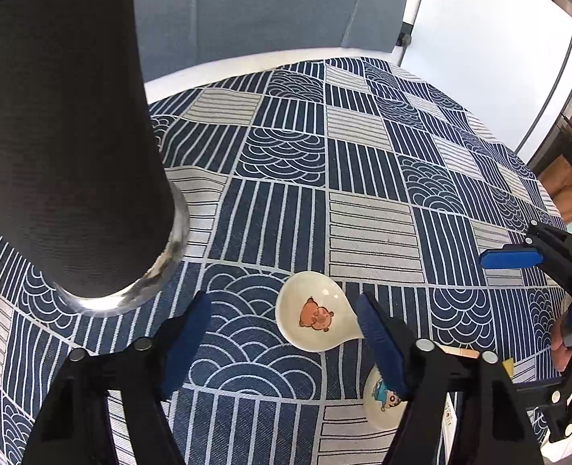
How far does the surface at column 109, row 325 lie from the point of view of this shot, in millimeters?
112 millimeters
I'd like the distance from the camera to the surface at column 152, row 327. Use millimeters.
117 millimeters
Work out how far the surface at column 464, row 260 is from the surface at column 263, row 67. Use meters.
0.366 meters
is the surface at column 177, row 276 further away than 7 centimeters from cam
Yes
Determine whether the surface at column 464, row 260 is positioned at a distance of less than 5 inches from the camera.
No
